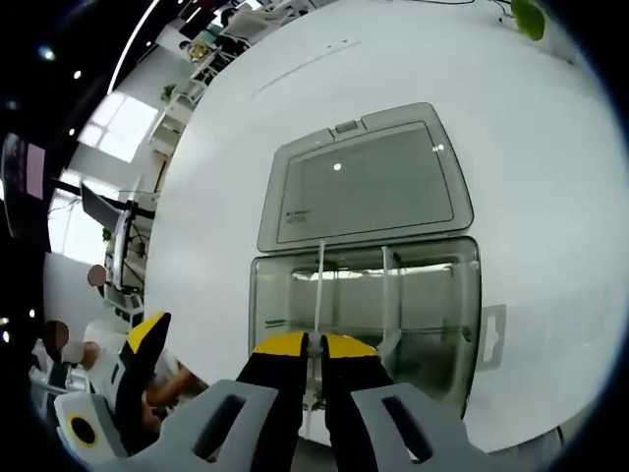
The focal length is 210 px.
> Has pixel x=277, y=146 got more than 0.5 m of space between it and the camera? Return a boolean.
false
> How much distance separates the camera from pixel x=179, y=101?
roughly 220.8 cm
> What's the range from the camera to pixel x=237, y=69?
roughly 54.8 cm
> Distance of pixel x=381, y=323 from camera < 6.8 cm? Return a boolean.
false
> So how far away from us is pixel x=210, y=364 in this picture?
roughly 24.4 cm
